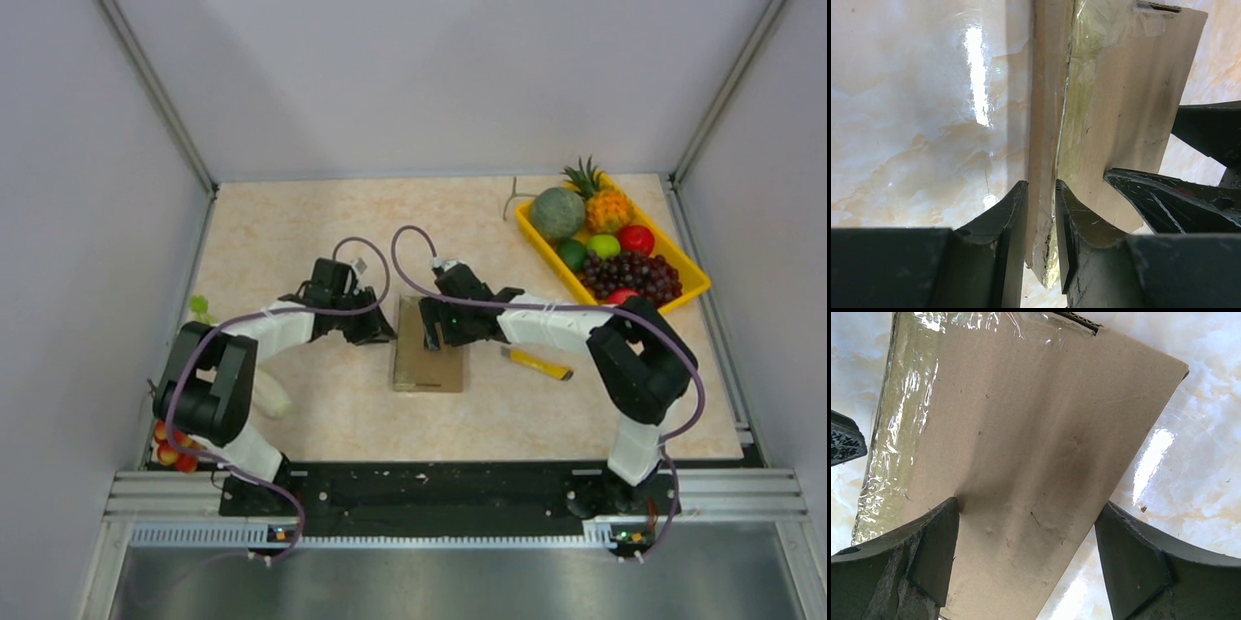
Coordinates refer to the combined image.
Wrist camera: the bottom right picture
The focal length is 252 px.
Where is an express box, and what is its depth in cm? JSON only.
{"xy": [1023, 434], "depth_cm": 12.4}
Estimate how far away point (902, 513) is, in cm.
15.6
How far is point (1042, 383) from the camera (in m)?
0.115
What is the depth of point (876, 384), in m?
0.167
